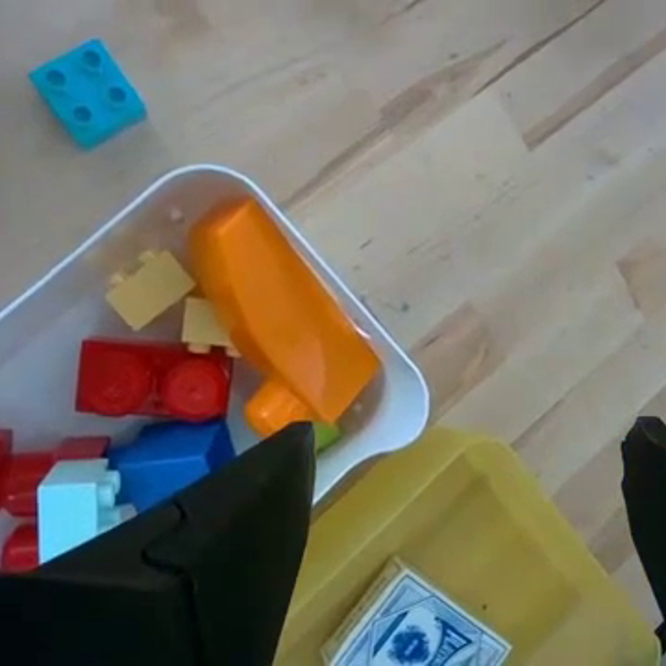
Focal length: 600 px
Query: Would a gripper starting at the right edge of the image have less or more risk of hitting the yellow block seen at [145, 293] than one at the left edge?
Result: Less.
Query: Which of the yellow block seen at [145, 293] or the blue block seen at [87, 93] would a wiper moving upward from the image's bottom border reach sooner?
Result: The yellow block.
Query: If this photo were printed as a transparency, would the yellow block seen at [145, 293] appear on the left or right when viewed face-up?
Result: Left.
